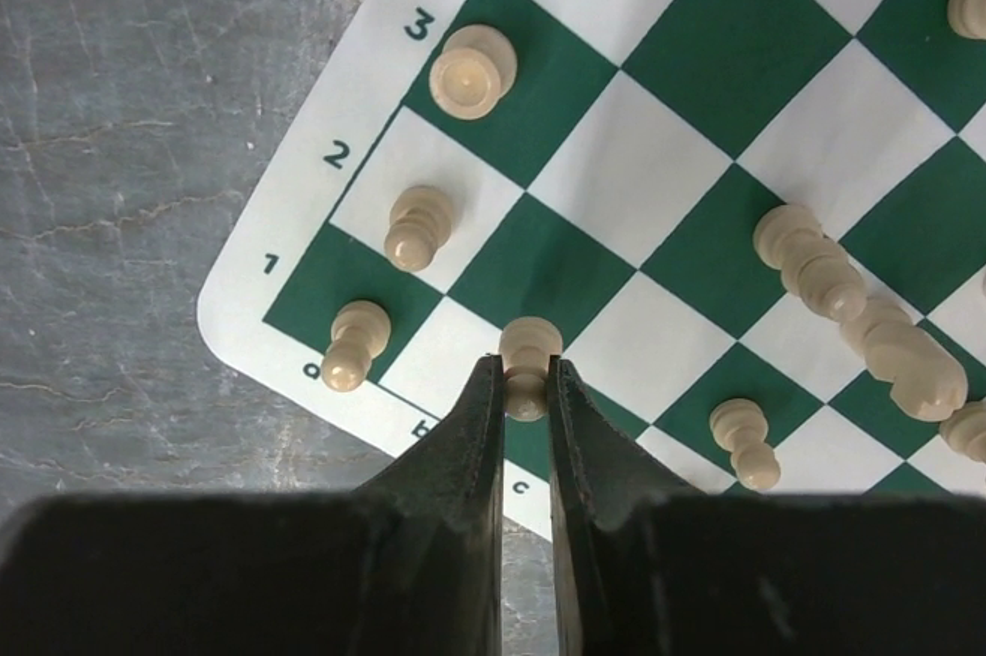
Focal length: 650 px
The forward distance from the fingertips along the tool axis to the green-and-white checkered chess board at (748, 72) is 5.4 centimetres.
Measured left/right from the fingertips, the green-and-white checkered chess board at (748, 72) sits 5.2 centimetres to the right.
